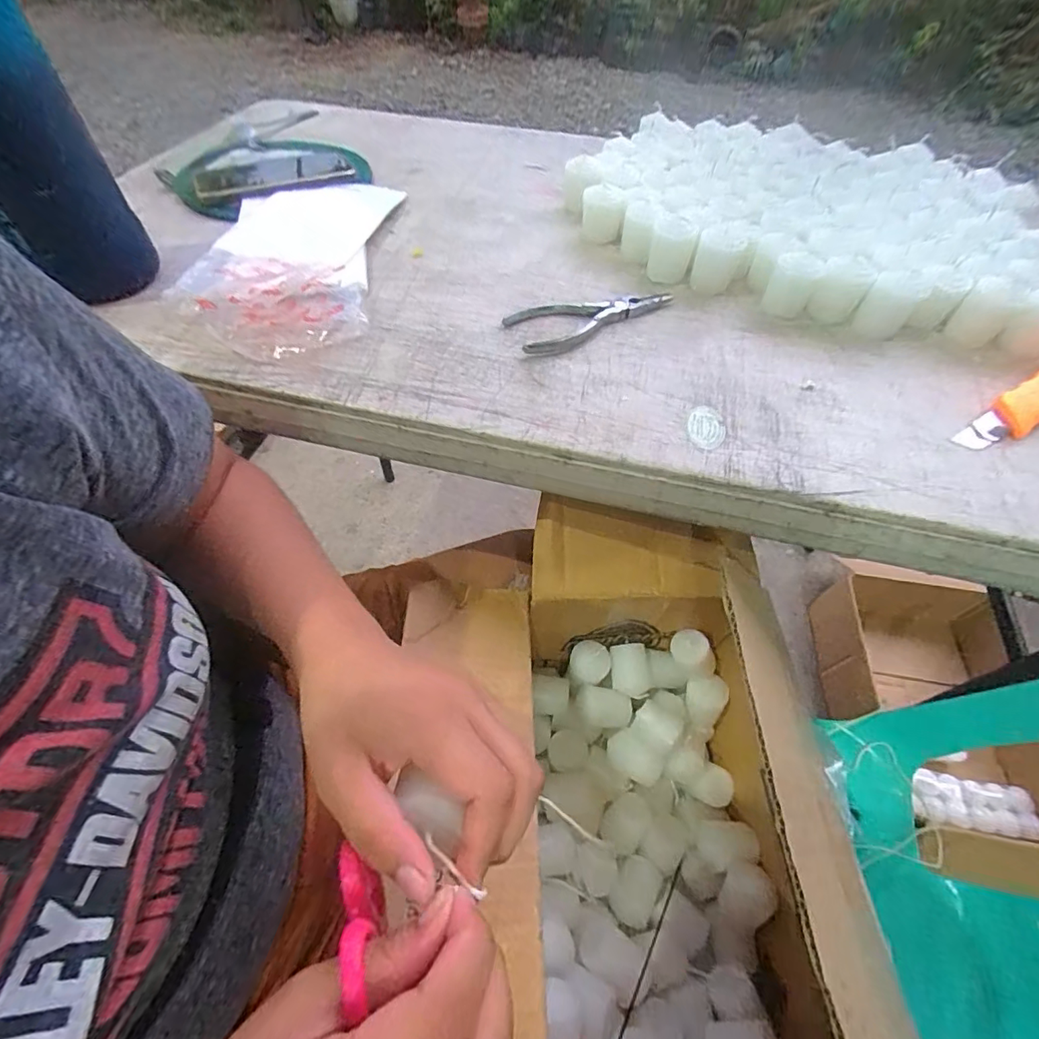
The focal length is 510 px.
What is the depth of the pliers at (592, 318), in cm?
41.4
